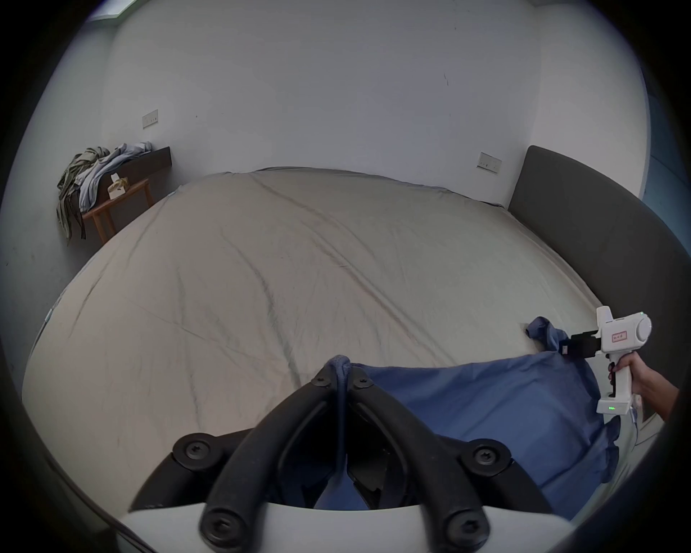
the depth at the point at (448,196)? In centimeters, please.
I'd say 96.1 cm.
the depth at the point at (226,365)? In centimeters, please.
I'd say 22.3 cm.
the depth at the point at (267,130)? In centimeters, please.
I'd say 85.2 cm.
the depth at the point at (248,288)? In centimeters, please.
I'd say 33.0 cm.
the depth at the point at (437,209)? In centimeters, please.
I'd say 74.3 cm.
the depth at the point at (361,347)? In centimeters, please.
I'd say 27.0 cm.
